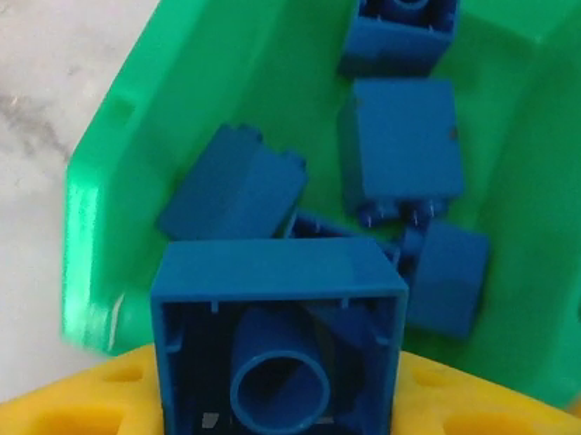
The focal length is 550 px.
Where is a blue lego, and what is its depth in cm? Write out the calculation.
Pixel: (279, 333)
Endpoints: (160, 392), (392, 392)
Size in pixels = 392 − 160 = 232 px
Real size ≈ 3.0 cm
Distance from the camera = focal length × real size ÷ size in pixels = 550 × 3.0 ÷ 232 = 7.1 cm
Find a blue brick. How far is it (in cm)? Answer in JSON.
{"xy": [404, 21], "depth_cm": 17.5}
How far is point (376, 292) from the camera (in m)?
0.07
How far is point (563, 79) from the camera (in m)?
0.17
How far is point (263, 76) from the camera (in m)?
0.21
